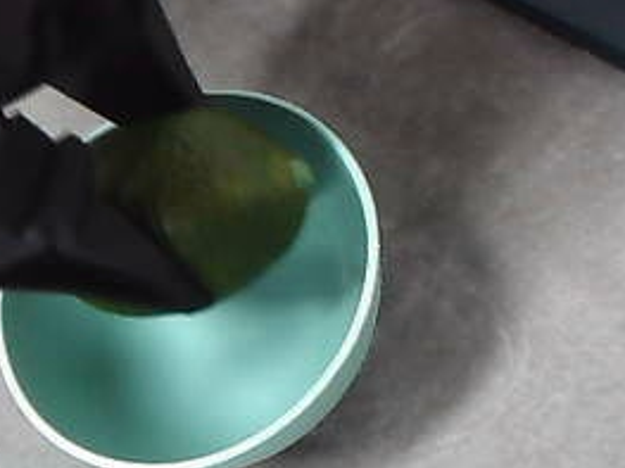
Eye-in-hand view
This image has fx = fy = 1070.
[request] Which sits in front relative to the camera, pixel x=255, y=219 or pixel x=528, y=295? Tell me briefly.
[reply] That's pixel x=255, y=219.
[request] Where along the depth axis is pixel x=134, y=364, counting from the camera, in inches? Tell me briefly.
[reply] 13.7 inches, roughly.
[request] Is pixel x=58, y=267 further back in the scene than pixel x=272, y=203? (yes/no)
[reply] no
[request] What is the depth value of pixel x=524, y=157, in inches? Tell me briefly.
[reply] Close to 13.9 inches.
